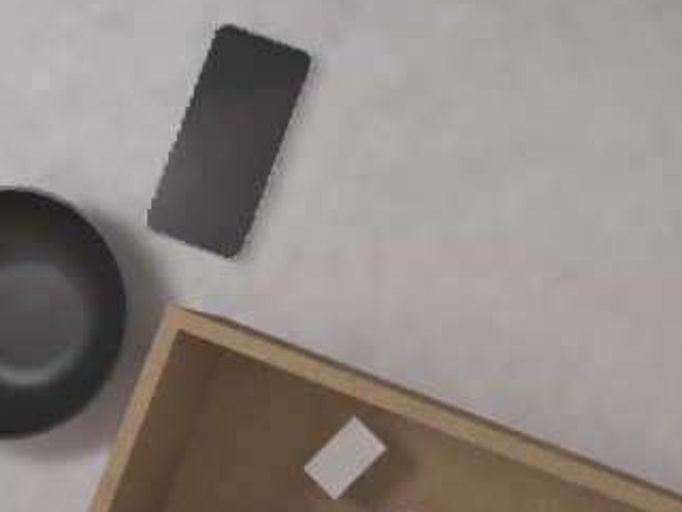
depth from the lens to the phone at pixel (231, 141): 891 millimetres
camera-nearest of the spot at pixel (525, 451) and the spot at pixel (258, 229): the spot at pixel (525, 451)
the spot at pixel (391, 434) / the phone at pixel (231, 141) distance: 216 millimetres
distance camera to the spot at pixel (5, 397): 896 millimetres
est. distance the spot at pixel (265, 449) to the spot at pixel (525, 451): 207 millimetres
